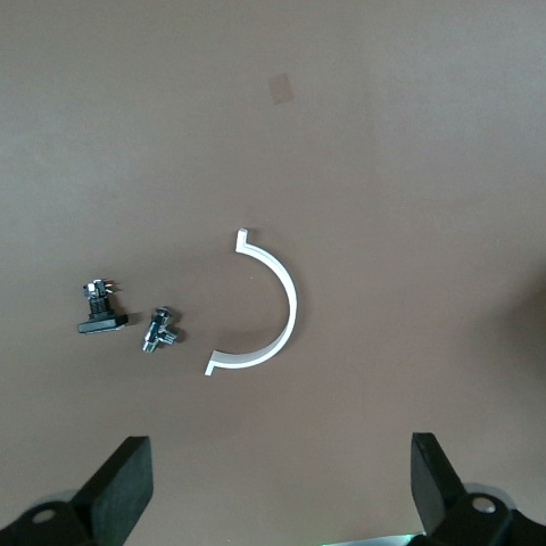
For the fingers to line up with the white curved clip, the hand should shift 10.2 centimeters to the left.
The forward distance from the fingertips along the approach axis to the white curved clip is 40.1 centimeters.
